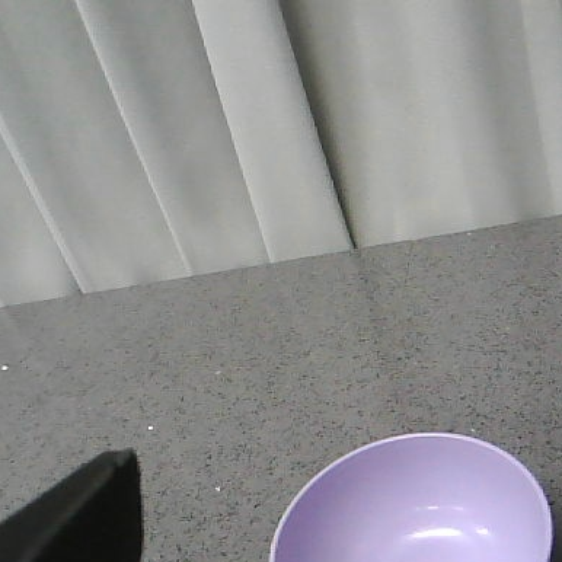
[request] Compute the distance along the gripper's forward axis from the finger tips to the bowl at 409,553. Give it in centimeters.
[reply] 20.9 cm.
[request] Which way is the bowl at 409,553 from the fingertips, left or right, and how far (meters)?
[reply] 0.024 m right or so.
